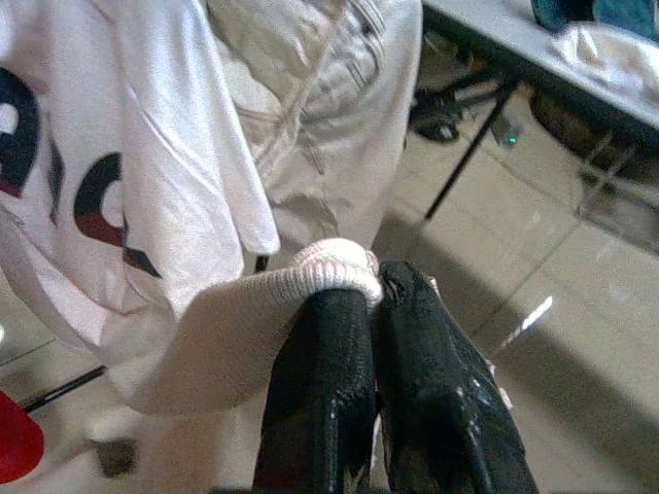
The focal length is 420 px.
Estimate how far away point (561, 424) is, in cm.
96.6
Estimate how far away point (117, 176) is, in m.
0.341
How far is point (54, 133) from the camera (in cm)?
34.4
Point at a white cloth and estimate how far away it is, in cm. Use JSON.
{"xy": [621, 59], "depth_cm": 44.5}
